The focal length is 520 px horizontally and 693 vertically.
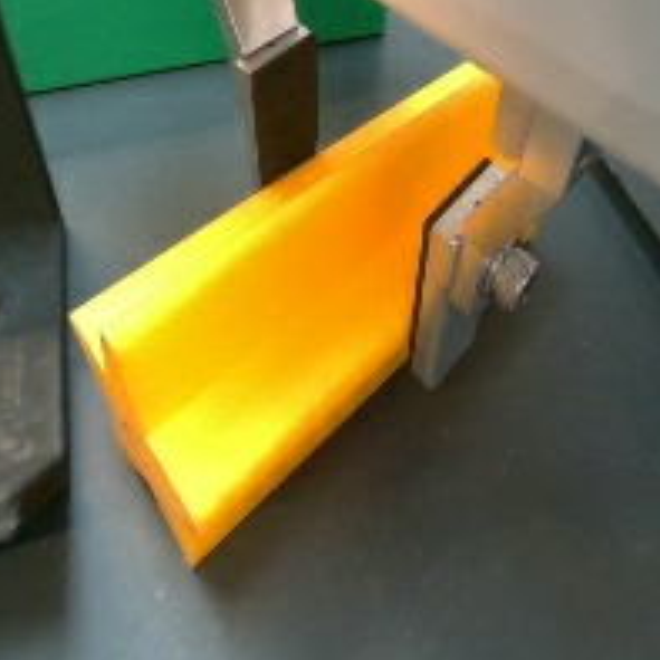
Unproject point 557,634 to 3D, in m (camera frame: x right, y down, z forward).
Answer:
(0.057, 0.057, 0.126)

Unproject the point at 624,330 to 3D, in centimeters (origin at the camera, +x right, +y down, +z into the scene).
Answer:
(10.2, 0.0, 17.9)

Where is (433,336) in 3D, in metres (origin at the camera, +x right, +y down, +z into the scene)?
(0.025, 0.001, 0.124)

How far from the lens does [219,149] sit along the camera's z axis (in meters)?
0.212

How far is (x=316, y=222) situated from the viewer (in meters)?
0.134

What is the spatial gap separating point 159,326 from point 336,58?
0.173m

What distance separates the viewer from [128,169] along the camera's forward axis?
20.2cm

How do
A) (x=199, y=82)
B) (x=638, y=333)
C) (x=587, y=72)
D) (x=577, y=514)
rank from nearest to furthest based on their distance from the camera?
(x=587, y=72) < (x=577, y=514) < (x=638, y=333) < (x=199, y=82)

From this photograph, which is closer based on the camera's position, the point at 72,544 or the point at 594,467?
the point at 72,544

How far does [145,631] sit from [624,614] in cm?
11.9

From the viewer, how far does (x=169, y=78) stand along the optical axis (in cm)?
23.4

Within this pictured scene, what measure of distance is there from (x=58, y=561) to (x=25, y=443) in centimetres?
2.5

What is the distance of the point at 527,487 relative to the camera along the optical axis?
0.479ft

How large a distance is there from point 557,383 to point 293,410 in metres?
0.089

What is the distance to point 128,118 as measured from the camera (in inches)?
8.57

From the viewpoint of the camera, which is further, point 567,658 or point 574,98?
point 567,658

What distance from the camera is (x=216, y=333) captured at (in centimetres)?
12.7

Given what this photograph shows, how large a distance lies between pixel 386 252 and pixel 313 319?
31mm

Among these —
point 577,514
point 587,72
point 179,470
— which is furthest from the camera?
point 577,514

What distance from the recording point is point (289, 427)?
0.128 m

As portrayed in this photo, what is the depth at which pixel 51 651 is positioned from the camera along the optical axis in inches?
4.55

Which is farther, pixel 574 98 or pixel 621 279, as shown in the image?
pixel 621 279

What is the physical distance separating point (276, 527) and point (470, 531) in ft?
0.170
